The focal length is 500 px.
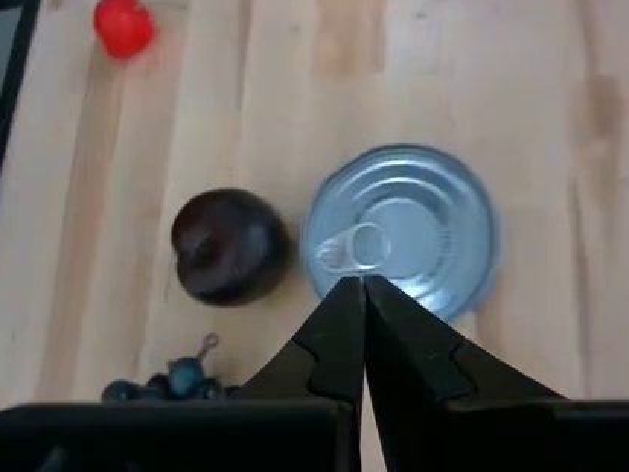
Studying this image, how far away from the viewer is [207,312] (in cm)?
27.1

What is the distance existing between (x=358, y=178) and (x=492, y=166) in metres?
0.068

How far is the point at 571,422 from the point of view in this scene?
0.116ft

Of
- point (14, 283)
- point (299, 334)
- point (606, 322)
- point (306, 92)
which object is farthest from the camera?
point (14, 283)

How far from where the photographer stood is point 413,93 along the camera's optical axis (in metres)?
0.260

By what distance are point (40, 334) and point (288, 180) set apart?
18.1 centimetres

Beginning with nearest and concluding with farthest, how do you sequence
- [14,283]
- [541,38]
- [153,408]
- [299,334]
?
[153,408] < [299,334] < [541,38] < [14,283]

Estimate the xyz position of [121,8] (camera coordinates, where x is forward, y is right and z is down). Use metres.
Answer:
(0.309, -0.122, -0.144)

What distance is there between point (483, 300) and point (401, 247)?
0.048 meters

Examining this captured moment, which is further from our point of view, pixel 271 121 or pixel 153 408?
pixel 271 121

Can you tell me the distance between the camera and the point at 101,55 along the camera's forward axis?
345 mm

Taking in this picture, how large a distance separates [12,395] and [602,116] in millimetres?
358

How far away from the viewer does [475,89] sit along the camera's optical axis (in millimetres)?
249

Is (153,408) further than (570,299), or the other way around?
(570,299)

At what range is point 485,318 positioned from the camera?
0.733ft

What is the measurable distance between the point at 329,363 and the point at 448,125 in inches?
8.10

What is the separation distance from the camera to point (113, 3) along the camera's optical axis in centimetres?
30.9

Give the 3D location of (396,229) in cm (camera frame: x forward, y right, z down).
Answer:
(21.6, 3.6, -0.3)

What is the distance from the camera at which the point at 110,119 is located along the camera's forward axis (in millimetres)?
328

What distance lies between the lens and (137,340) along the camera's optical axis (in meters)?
0.282

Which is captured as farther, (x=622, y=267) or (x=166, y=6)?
(x=166, y=6)

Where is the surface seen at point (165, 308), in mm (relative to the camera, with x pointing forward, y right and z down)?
(281, -83, 40)

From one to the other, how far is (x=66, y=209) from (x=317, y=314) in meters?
0.288
